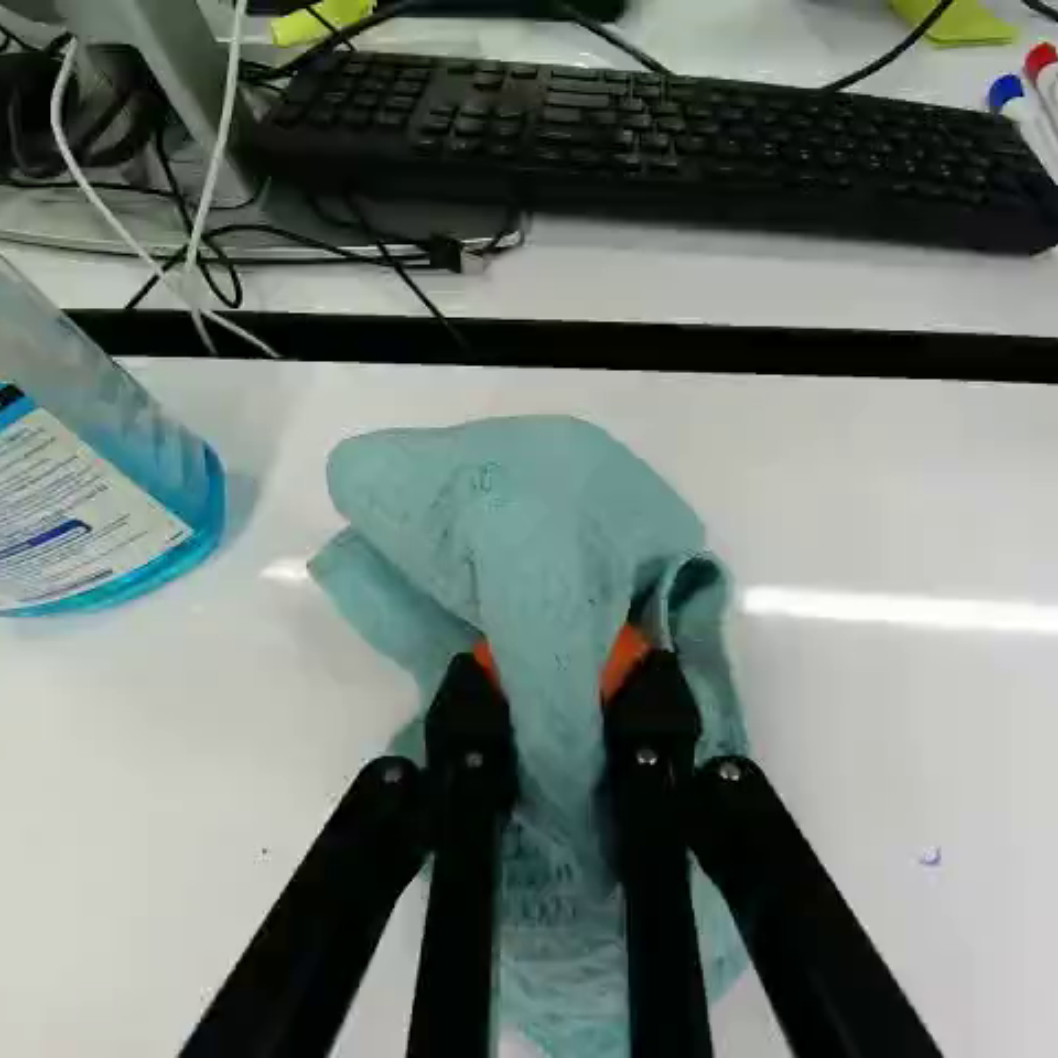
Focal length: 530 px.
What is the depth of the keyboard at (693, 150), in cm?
29.2
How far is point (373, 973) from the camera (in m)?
0.172
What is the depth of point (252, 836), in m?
0.188
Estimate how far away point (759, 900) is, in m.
0.103
